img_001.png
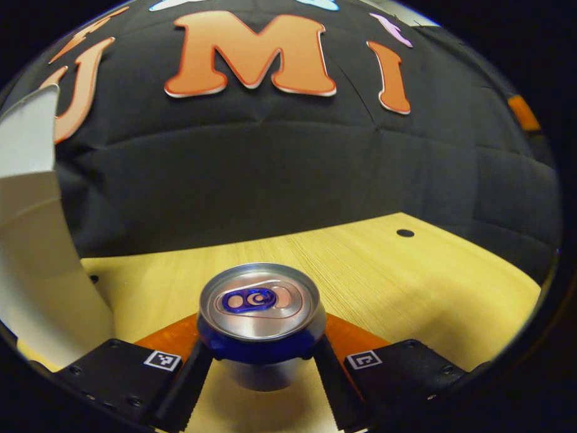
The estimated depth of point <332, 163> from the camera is 490 mm.
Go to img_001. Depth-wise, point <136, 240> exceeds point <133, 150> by 133 mm.
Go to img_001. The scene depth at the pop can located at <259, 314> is 89 mm.
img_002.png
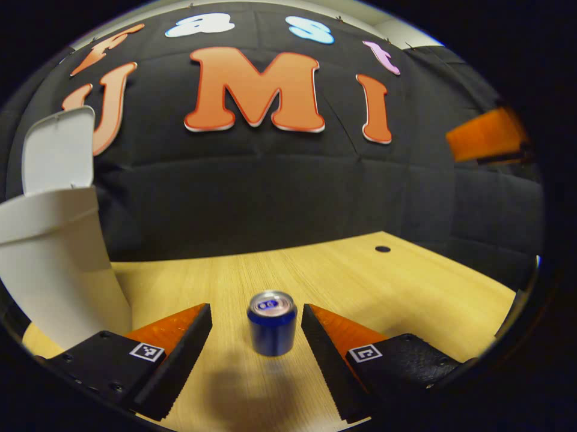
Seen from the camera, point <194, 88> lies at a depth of 341 mm.
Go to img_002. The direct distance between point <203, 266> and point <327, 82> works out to 758 mm.
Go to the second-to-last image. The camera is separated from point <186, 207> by 433 mm.
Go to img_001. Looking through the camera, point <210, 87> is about 298 mm away.
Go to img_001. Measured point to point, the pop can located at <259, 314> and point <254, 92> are 429 mm apart.
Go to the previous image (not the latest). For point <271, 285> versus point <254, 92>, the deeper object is point <254, 92>.
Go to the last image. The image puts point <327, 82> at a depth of 441 mm.
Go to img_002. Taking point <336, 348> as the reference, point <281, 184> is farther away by 457 mm.
